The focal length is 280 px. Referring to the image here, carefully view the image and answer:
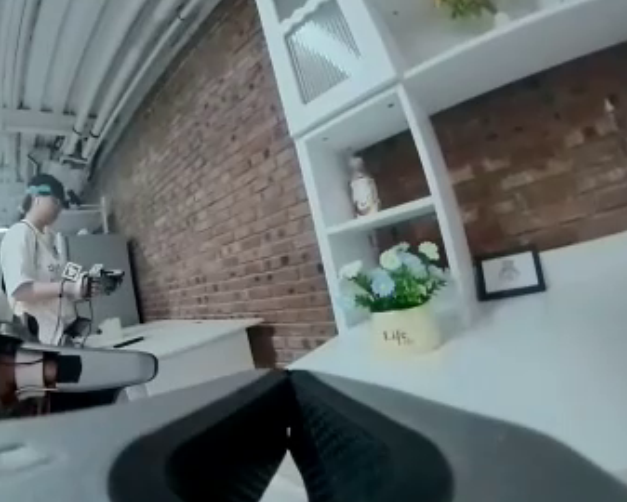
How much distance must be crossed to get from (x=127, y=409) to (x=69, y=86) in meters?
3.096

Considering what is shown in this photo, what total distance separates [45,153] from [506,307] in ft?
13.361

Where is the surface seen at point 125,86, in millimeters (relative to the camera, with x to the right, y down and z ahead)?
(-1409, -1230, 1639)

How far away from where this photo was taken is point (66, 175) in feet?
8.552

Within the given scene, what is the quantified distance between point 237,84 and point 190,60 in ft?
1.942

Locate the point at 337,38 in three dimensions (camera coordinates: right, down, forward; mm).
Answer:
(66, -506, 564)

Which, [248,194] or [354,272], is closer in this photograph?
[354,272]

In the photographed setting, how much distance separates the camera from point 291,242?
1134 millimetres

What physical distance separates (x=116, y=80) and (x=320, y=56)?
1.873 meters

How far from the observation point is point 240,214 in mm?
1287

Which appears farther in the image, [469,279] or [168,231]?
[168,231]

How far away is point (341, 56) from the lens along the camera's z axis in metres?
0.566

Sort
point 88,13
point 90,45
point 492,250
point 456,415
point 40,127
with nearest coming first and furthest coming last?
1. point 456,415
2. point 492,250
3. point 88,13
4. point 90,45
5. point 40,127

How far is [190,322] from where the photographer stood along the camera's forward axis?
5.021 feet

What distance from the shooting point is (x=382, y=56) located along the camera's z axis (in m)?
0.507

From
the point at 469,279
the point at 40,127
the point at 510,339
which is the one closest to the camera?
the point at 510,339

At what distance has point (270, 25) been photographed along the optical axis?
669 mm

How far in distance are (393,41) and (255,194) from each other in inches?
32.35

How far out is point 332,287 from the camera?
670 millimetres

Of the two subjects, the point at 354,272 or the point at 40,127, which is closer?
the point at 354,272

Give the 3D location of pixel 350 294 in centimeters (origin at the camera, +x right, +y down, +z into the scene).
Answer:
(6.4, 7.5, 48.1)

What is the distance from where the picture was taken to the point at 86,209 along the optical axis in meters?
2.275

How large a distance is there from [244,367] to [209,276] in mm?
580
